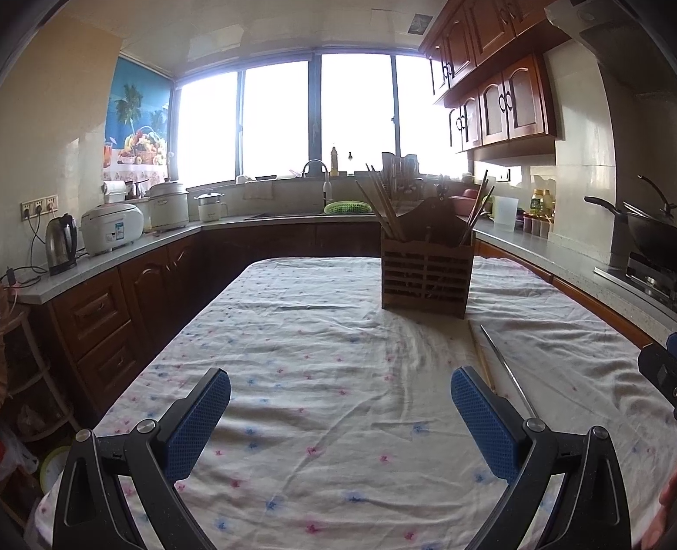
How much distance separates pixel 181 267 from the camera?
132.7 centimetres

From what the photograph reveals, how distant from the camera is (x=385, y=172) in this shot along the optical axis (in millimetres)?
1820

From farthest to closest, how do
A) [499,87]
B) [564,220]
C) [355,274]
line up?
[499,87], [564,220], [355,274]

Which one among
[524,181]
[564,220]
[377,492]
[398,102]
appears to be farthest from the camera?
[398,102]

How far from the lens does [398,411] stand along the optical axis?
0.232 m

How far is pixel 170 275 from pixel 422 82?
226.3 centimetres

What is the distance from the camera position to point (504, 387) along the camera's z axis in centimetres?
24.4

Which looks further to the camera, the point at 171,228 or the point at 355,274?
the point at 171,228

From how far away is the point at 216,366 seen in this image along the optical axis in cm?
30.2

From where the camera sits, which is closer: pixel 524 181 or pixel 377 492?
pixel 377 492

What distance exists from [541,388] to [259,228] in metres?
1.516

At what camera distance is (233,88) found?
72.06 inches

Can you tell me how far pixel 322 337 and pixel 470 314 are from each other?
0.260 meters

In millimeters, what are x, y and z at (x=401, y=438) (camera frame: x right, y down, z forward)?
(56, 143, 199)

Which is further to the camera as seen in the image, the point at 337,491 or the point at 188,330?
the point at 188,330

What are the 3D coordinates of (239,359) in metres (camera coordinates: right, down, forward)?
(-0.129, 0.107, 0.318)

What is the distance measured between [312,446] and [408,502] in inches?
3.75

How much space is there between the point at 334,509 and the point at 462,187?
217.5cm

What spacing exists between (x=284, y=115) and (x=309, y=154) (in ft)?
1.361

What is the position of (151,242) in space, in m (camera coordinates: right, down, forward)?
(-0.900, -0.173, 1.063)

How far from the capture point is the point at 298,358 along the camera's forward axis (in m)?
0.323

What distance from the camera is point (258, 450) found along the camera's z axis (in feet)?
0.613

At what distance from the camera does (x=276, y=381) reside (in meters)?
0.281
